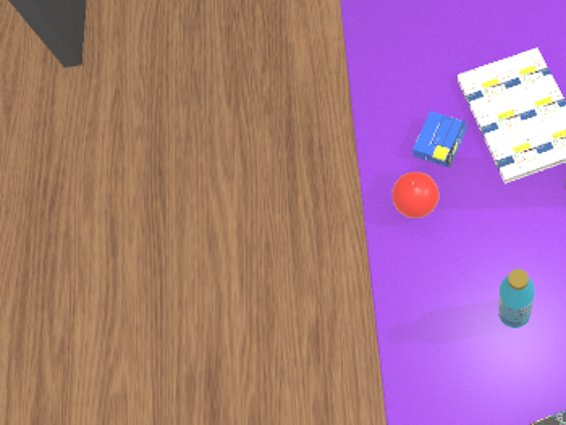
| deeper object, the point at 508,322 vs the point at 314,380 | The point at 314,380. |
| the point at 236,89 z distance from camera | 7.8 ft. |
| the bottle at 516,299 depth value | 3.8 ft. |
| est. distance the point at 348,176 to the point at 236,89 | 1.5 ft. |
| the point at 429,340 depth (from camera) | 4.2 ft. |
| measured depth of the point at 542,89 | 4.7 ft. |
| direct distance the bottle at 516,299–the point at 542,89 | 1.6 ft. |
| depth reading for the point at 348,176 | 7.1 ft. |
